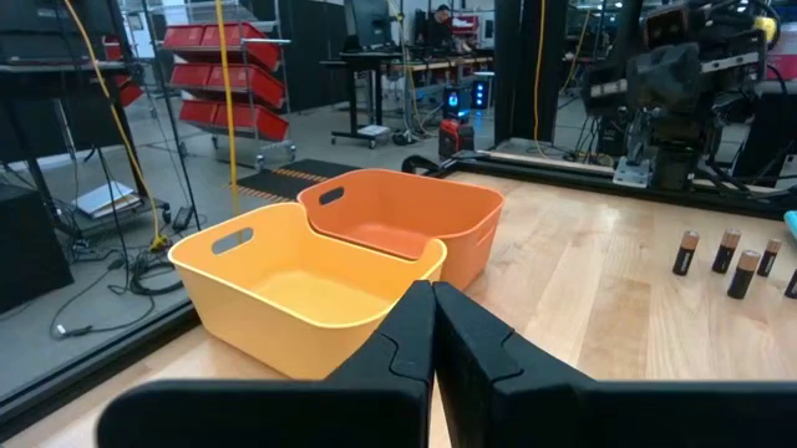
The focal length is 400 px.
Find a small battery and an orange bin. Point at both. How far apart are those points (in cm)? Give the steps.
Small battery: pixel (690, 238), depth ≈ 42.0 cm
Orange bin: pixel (382, 209), depth ≈ 53.2 cm
Gap across the image ≈ 33.0 cm
Depth gap = 53.2 − 42.0 = 11.2 cm
Distance = √(gap across the image² + depth gap²) = √(33.0² + 11.2²) = 34.8 cm
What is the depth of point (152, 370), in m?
0.309
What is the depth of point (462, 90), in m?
4.889
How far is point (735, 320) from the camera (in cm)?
36.2
